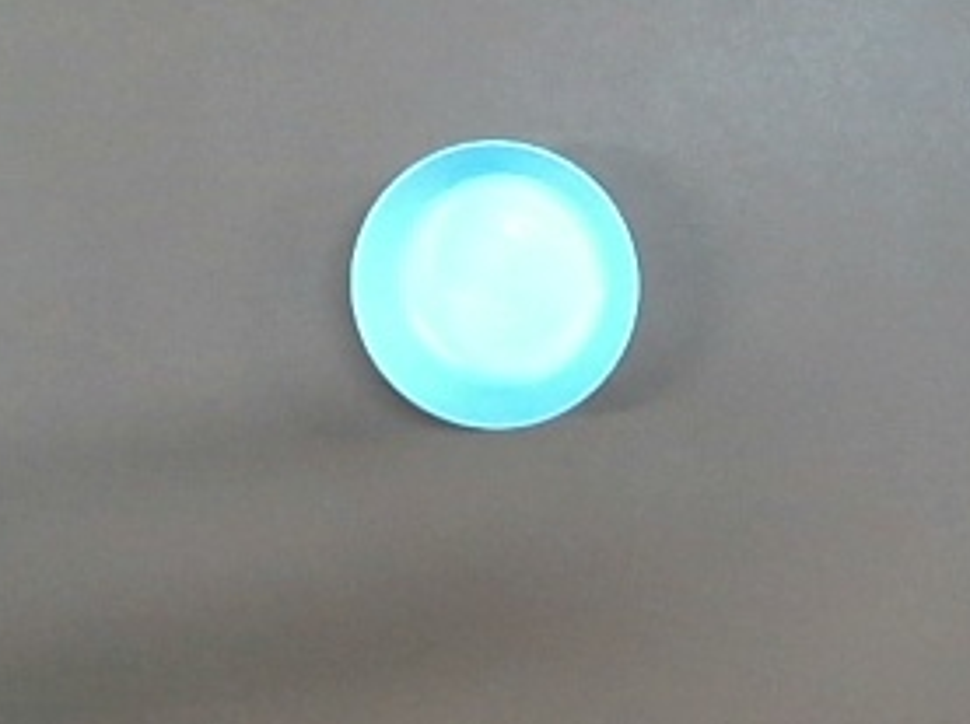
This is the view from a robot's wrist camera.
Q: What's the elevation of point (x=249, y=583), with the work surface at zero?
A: ~0.0 inches.
